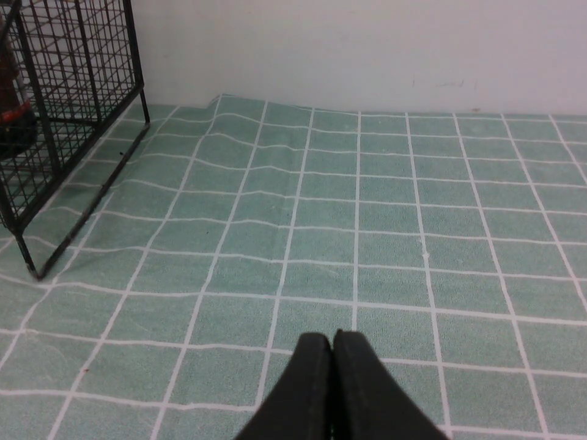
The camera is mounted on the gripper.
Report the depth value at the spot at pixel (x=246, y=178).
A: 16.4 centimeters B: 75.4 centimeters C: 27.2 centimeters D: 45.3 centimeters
D: 45.3 centimeters

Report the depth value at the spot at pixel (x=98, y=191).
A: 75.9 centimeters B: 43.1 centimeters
B: 43.1 centimeters

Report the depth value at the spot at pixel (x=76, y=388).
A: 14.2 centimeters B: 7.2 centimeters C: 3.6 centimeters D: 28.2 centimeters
D: 28.2 centimeters

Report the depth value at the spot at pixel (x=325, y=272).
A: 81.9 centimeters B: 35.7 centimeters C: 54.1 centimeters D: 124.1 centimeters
B: 35.7 centimeters

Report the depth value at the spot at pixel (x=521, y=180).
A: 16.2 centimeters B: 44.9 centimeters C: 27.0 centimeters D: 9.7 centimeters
B: 44.9 centimeters

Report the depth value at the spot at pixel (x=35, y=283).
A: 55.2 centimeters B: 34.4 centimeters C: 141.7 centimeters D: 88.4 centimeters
B: 34.4 centimeters

